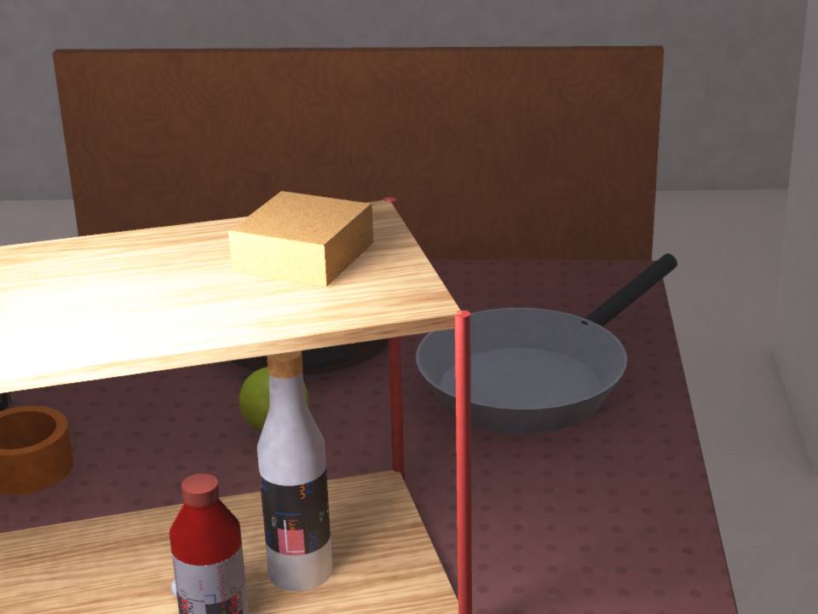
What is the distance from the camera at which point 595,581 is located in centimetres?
129.4

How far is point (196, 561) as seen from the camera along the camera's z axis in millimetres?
1159

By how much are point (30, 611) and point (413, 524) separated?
366mm

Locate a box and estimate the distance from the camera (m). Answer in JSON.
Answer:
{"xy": [302, 238], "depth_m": 1.143}

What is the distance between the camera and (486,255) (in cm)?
212.7

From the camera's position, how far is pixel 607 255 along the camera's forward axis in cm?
211.4

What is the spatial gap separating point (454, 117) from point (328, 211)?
87.3 centimetres

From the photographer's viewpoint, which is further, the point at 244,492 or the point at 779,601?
the point at 779,601

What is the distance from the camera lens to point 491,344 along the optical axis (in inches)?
66.49

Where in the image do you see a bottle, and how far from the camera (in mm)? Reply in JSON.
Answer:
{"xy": [293, 482], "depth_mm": 1219}

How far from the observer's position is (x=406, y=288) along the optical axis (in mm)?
1141

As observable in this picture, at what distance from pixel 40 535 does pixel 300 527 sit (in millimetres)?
289

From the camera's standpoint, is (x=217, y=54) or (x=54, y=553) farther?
(x=217, y=54)

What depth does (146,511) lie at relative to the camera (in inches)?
54.76

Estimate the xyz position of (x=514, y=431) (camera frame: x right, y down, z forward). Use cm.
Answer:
(11.5, 13.5, 152.3)

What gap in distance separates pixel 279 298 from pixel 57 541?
0.397m

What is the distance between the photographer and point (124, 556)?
1325mm

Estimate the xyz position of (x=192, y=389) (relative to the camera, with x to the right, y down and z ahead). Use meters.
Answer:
(-0.253, 0.096, 1.630)

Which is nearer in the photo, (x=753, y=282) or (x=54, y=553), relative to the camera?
(x=54, y=553)
